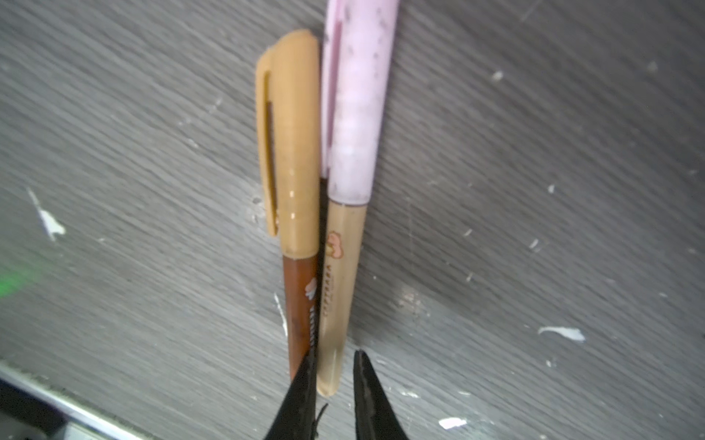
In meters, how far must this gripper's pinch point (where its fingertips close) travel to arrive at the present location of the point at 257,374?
0.046

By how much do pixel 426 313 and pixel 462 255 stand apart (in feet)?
0.082

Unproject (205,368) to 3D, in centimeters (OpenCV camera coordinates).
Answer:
(-6.4, 6.5, 11.7)

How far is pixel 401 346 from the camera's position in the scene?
3.92 inches

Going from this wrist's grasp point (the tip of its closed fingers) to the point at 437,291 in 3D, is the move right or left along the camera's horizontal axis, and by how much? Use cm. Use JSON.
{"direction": "right", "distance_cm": 3.5}

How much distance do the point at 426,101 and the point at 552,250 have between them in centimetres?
6.2

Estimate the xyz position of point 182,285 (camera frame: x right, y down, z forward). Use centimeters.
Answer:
(-6.5, 2.5, 10.2)

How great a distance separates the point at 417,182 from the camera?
78mm

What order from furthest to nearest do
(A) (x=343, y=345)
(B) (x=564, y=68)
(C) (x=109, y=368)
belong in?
(C) (x=109, y=368), (A) (x=343, y=345), (B) (x=564, y=68)

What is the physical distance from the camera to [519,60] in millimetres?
65

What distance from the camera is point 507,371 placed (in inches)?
3.86

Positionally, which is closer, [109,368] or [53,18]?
[53,18]

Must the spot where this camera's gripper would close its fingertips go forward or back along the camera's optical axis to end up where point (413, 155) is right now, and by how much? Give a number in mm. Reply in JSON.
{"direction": "back", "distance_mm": 20}

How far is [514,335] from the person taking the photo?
0.303ft

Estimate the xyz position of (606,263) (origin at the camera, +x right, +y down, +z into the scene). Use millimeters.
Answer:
(86, 12, 80)

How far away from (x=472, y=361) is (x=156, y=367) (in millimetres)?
145

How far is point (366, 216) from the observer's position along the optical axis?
8.3cm

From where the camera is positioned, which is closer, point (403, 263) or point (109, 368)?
point (403, 263)

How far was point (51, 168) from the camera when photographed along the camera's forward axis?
91 mm

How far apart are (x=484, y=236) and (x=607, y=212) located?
0.035m

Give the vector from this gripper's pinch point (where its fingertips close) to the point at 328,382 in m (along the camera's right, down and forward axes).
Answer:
(-0.005, 0.007, 0.000)

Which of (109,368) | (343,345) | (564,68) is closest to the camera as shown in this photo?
(564,68)

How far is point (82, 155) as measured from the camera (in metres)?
0.088

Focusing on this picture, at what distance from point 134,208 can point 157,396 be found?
98 mm

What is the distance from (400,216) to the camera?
82 mm

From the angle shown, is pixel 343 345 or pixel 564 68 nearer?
pixel 564 68

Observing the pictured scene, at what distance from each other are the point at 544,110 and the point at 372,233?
0.058 metres
